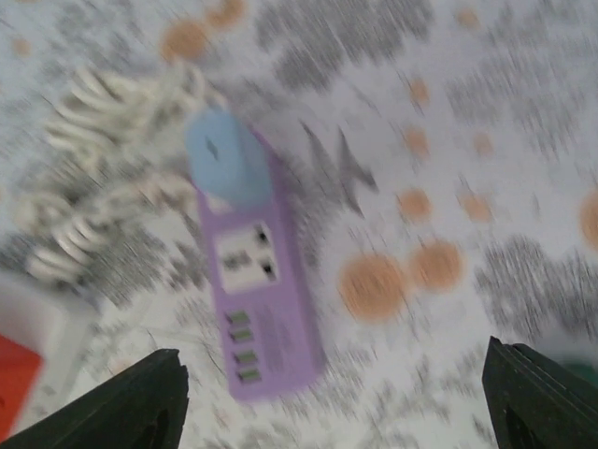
I'm trying to figure out the layout here. Is the floral table cover at x=497, y=133 on the left or the right of the purple power strip at x=274, y=357 in the photo?
=> right
Quick one: down or up in the image to get the gripper clear of the floral table cover at x=497, y=133?
=> down
To place the purple power strip at x=274, y=357 at the floral table cover at x=497, y=133, would a person move it down or up in the picture?
=> up
